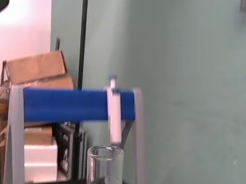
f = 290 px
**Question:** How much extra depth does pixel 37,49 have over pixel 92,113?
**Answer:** ~78.9 in

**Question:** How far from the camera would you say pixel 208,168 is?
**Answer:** ~35.8 in

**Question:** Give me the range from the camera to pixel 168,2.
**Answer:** ~43.4 in

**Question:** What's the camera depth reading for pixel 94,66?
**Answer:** ~67.1 in

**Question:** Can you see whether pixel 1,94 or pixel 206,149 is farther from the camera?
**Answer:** Pixel 1,94

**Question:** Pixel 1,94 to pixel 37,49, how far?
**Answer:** ~31.6 in

